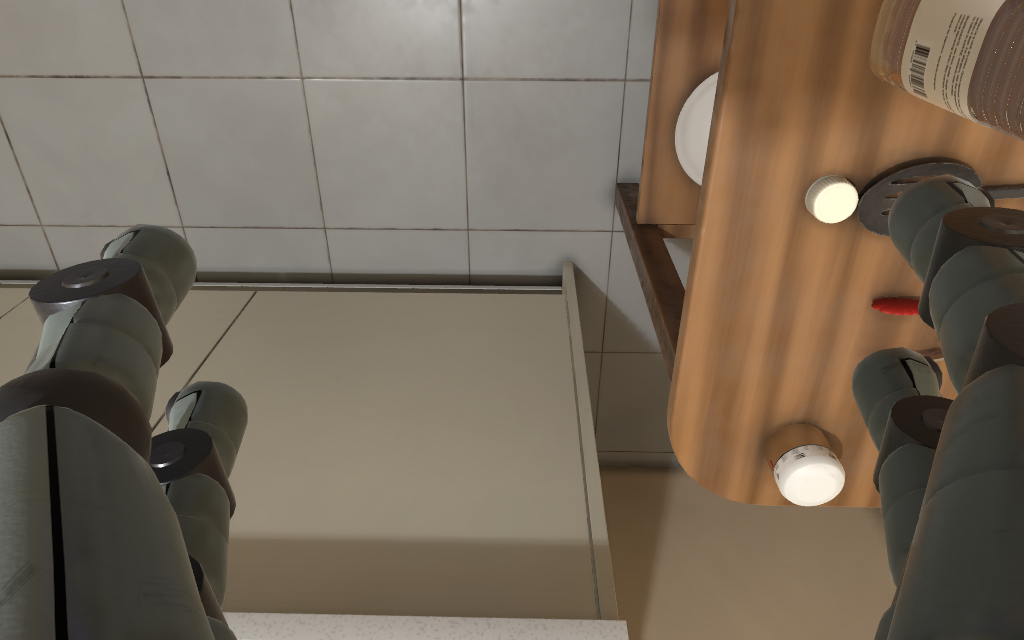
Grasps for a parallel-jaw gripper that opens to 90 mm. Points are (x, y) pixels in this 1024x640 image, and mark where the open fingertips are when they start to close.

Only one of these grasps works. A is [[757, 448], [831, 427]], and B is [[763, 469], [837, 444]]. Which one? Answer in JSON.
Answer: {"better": "B", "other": "slips"}

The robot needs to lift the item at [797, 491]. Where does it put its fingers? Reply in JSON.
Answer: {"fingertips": [[763, 478], [844, 447]]}

